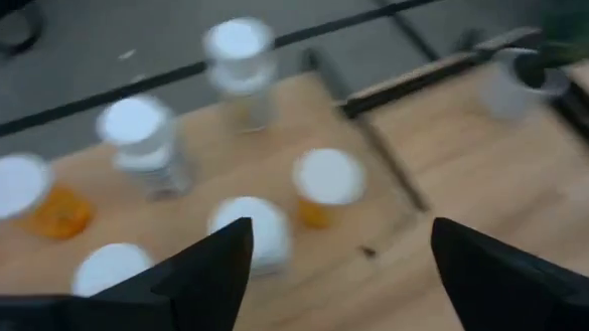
Query: Reading the photo left to right like a line of English text, do you come to the white cap near [23, 175] after or before the photo's centre?
Result: before
Query: Which way does the wider white bottle near [238, 40] slide in the picture if it's pulled away from the orange bottle near [36, 203], left or right?
Result: right
Query: A graduated filter darkens the photo progressively toward its bottom edge. Which of the orange bottle near [36, 203] or the wider white bottle near [238, 40] gets darkened more?
Result: the orange bottle
Query: With left and right reversed by mistake, which of the wider white bottle near [238, 40] or the orange bottle near [36, 203] would be picked as 'the one on the left'?
Result: the wider white bottle
Query: Suppose a camera move to centre the white cap near [23, 175] is too large. Which side of centre will the white cap near [23, 175] end up on, left or right?
Result: right
